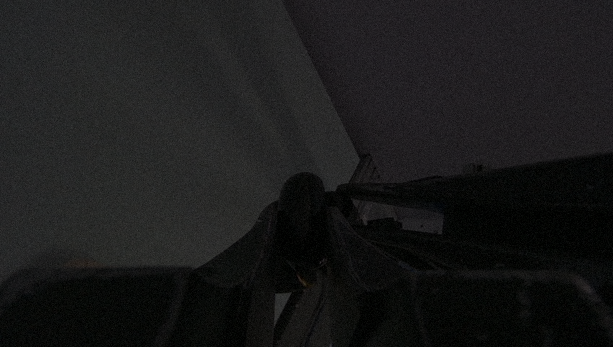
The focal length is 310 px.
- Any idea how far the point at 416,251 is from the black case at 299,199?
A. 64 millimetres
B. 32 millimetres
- A
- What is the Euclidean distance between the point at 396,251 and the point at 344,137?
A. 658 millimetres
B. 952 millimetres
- A
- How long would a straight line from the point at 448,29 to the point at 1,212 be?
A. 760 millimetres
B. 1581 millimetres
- A
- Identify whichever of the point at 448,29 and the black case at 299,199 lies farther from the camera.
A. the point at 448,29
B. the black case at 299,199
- A
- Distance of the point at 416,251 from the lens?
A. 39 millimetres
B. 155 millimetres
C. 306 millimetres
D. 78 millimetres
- B
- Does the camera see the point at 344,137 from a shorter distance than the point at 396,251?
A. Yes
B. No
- B
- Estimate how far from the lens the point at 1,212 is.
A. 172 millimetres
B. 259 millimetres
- B
